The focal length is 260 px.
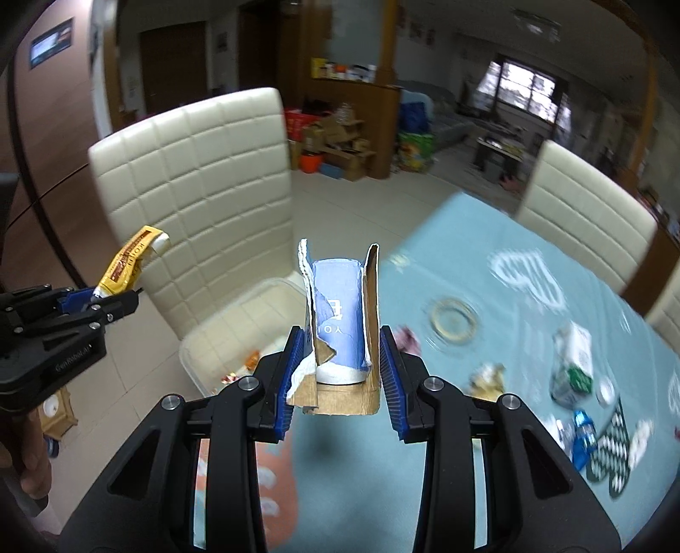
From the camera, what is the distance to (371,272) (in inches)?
4.92

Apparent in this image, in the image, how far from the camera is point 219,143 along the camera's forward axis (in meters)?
0.402

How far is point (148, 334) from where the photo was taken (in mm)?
1019

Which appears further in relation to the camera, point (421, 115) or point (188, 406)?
point (421, 115)

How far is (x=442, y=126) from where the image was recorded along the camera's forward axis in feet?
9.283

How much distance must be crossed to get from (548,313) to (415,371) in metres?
0.358

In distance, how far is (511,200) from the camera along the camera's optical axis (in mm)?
2271

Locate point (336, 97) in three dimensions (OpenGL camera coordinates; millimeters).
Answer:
(-22, 1544, -1931)

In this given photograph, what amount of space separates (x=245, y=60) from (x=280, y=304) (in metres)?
3.366

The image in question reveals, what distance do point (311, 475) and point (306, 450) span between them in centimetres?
2.4

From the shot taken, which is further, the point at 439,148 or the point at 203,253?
the point at 439,148

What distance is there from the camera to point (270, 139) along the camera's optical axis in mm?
461

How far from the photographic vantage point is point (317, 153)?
215.1 centimetres

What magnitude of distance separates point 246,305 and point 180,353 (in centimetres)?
16.3

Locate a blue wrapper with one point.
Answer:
(582,432)

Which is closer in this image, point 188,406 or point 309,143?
point 188,406

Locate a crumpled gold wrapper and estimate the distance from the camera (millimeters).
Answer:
(487, 377), 208 millimeters

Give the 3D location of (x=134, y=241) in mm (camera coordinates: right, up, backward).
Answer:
(-165, 26, -163)

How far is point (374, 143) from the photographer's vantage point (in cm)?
202.0
